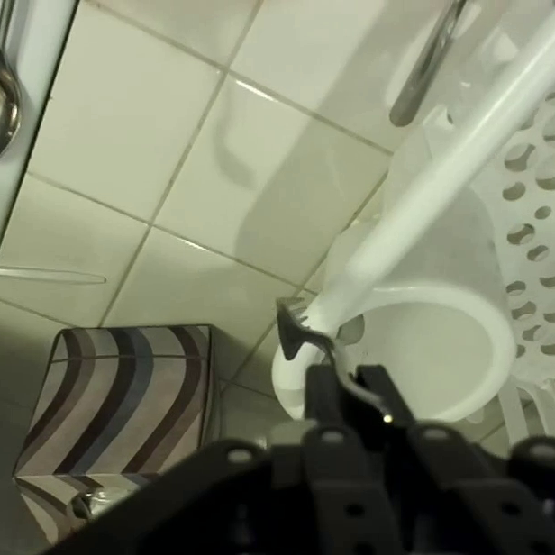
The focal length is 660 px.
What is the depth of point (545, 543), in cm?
9.0
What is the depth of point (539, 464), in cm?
11.7
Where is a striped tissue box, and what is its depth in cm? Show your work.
Location: (122, 417)
Edges: (27, 436), (206, 431)
Apparent size = √((206 - 27)² + (436 - 431)²) = 179 px
Real size ≈ 11.4 cm
Distance from the camera = focal length · real size / apparent size = 660 · 11.4 / 179 = 42.0 cm
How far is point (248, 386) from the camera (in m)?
0.530
